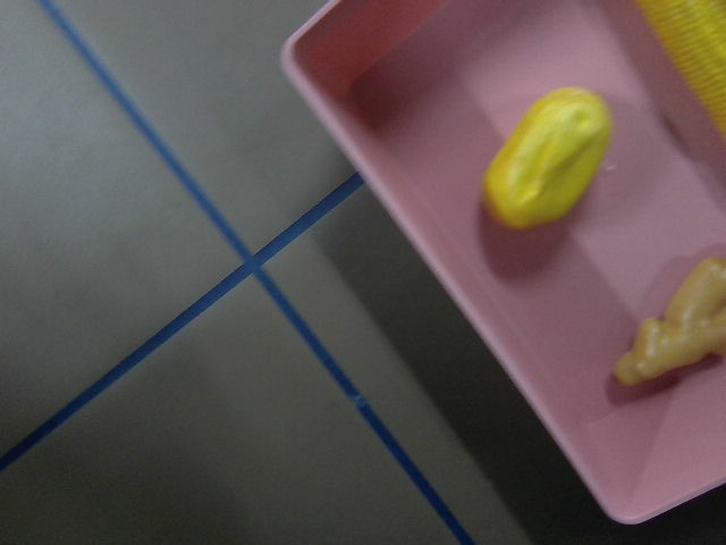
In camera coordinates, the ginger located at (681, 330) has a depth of 34 centimeters.
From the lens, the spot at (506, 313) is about 38 centimeters away.
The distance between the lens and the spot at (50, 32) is 41 centimeters.
